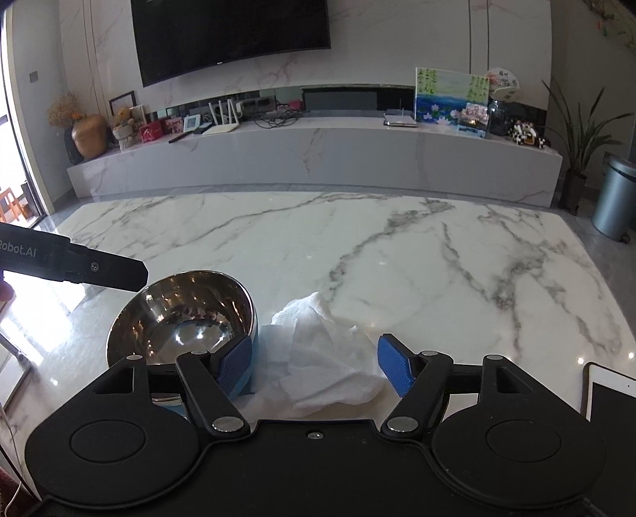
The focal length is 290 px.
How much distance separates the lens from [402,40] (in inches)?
44.72

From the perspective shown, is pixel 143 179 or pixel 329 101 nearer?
pixel 329 101

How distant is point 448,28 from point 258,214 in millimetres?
1463

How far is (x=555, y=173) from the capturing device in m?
1.109

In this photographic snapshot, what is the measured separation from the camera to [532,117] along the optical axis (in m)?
1.154

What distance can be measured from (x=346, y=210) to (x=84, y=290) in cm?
44.6

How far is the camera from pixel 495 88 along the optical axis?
112.4 centimetres

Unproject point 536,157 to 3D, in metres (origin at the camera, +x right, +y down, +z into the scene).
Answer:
(1.086, -0.543, 1.099)

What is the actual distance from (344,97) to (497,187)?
97.3 centimetres

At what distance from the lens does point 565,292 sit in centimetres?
28.7

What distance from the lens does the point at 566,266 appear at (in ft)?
1.060

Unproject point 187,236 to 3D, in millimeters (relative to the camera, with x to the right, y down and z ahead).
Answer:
(-209, -50, 449)

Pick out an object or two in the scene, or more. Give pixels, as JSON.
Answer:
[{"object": "white paper towel", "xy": [322, 358]}, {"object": "grey bin", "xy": [614, 199]}]

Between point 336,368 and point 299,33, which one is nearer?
point 336,368

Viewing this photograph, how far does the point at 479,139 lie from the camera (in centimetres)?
114.9

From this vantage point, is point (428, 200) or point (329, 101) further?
point (329, 101)

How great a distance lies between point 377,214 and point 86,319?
0.459 metres

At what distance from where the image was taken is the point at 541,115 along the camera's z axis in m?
1.134
